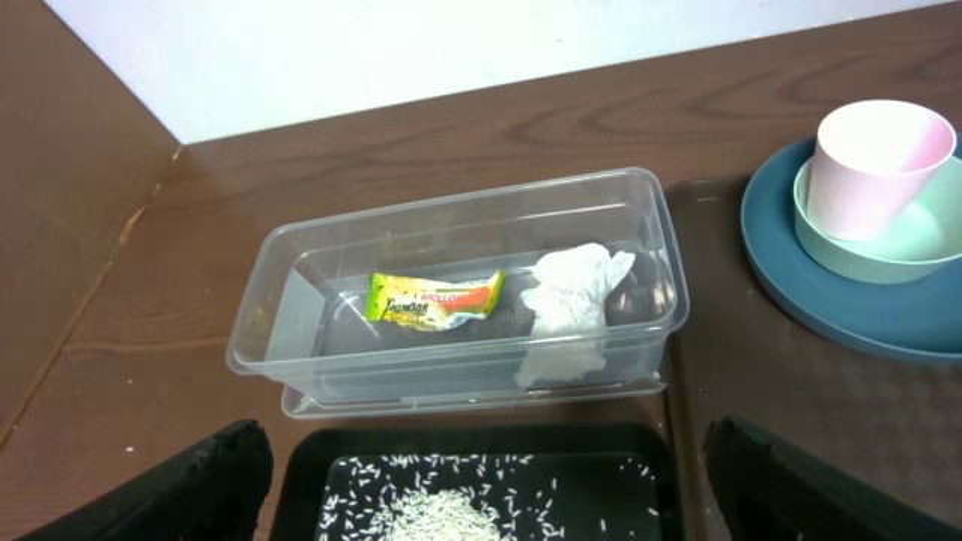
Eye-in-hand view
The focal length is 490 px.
Which way, right or left, would I slide the gripper in a photo edit to move it away from the pink cup?
Left.
Mirror this picture across its horizontal midline: is the pink cup now left or right of centre?
Right.
